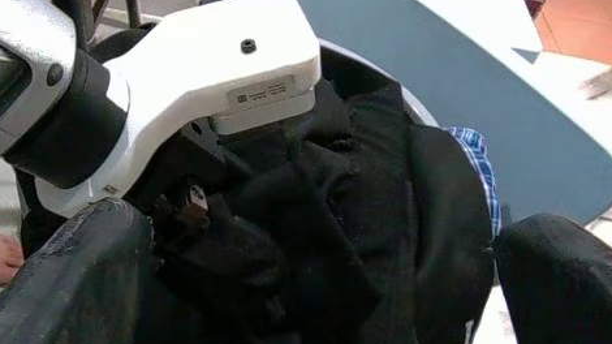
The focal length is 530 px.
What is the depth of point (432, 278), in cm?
30.7
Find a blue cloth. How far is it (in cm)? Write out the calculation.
Position in the image: (470, 140)
Edge pixels: (462, 127), (500, 214)
Apparent size = sqrt((500 - 462)^2 + (214 - 127)^2) = 95 px
True size ≈ 6.8 cm
Distance from the camera = focal length * true size / apparent size = 530 * 6.8 / 95 = 37.9 cm
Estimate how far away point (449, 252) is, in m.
0.316
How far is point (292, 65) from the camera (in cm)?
18.7
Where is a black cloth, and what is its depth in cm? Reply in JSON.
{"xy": [309, 329], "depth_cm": 28.6}
